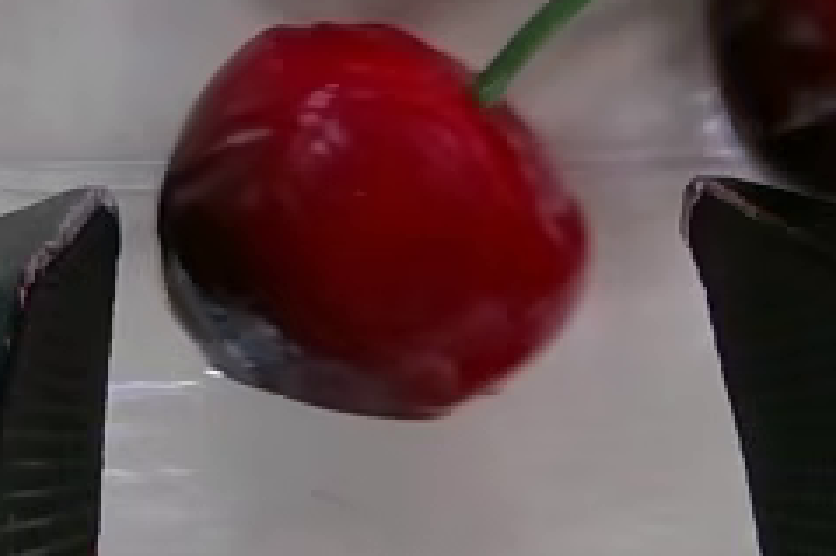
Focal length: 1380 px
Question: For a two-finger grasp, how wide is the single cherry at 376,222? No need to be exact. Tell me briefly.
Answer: The breadth of the single cherry at 376,222 is about 3 centimetres.

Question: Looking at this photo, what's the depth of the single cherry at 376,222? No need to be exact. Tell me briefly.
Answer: The depth of the single cherry at 376,222 is 9 centimetres.

